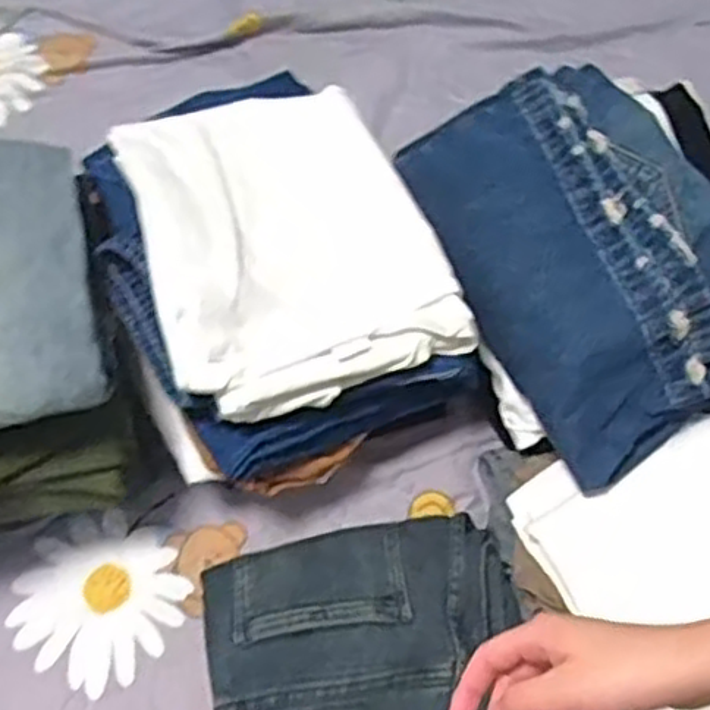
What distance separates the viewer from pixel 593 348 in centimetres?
72.6

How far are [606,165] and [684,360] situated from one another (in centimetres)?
18.1

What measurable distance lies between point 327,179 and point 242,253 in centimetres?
10.2

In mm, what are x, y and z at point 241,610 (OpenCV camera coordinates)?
(-95, 214, 758)

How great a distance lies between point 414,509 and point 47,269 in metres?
0.388

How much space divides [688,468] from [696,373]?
0.081 meters

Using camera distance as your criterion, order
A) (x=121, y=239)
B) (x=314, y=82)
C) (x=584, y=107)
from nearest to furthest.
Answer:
(x=121, y=239) → (x=584, y=107) → (x=314, y=82)

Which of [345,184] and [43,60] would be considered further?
[43,60]

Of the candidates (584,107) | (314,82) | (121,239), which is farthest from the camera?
(314,82)

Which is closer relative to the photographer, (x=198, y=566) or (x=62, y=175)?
(x=62, y=175)

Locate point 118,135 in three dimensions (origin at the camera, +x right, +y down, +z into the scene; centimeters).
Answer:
(-20.0, -18.6, 76.8)

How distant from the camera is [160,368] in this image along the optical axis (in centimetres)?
71.0

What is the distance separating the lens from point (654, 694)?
423 mm

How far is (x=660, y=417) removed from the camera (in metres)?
0.736

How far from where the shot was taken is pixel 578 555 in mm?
745

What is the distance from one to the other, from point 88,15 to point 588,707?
2.930ft

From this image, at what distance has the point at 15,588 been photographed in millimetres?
823

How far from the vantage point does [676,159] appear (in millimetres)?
777

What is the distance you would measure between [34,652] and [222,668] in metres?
0.191

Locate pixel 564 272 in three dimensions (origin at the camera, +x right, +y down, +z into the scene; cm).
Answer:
(17.4, -6.9, 75.3)

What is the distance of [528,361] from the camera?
0.749m

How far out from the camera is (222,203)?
2.396ft
